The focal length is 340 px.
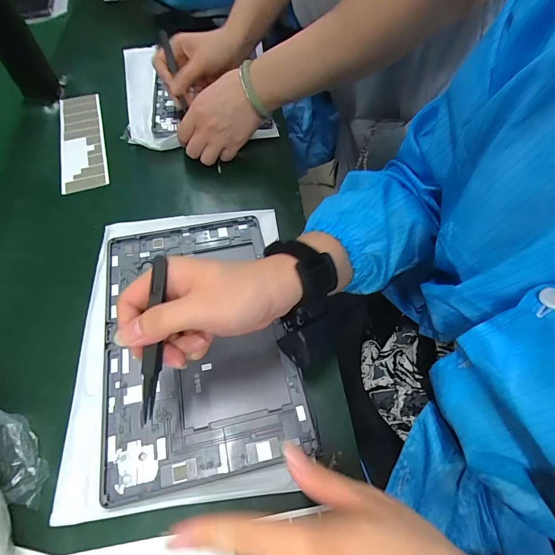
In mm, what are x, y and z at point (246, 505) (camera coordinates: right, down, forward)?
(-23, 169, 256)

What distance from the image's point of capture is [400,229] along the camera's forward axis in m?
0.316

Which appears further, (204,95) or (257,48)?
(257,48)

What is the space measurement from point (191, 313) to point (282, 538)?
0.134m

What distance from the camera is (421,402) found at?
0.367m

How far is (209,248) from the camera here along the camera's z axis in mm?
384

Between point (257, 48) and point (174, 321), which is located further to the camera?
point (257, 48)

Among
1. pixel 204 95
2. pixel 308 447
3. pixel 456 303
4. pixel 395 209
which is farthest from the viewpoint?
pixel 204 95

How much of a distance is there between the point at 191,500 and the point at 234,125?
380 millimetres

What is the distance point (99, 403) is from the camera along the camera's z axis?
29.2 cm

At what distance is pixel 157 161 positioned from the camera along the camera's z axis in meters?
0.466

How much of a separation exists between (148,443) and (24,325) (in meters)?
0.190

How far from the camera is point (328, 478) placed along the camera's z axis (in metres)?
0.206

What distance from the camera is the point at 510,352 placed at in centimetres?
21.2

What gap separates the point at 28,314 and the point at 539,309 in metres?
0.436

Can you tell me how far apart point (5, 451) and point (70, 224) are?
0.246 meters

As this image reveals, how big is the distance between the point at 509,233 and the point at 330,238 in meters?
0.125

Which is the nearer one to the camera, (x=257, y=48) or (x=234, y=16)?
(x=234, y=16)

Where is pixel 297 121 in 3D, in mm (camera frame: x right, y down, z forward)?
(46, -363, 801)

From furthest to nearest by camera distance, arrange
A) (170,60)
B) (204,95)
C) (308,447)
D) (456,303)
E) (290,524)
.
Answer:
1. (170,60)
2. (204,95)
3. (308,447)
4. (456,303)
5. (290,524)

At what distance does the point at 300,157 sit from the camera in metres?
0.867

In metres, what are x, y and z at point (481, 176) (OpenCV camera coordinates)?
(0.135, -0.067, 0.227)

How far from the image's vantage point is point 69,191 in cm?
43.7
